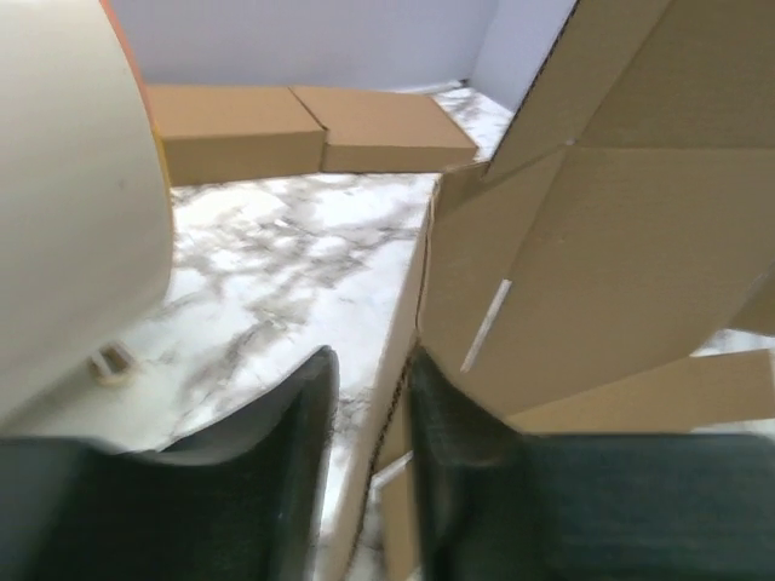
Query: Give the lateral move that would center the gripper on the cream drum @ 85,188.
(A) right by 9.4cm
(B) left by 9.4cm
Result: B
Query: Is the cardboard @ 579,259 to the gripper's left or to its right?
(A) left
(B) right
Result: B
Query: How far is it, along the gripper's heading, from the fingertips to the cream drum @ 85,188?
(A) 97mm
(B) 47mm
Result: B
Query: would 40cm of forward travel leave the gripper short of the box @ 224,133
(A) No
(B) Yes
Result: A
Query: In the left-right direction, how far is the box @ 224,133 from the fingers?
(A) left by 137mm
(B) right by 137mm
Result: A
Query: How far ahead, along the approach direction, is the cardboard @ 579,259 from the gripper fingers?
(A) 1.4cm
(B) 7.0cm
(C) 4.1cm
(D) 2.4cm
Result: B
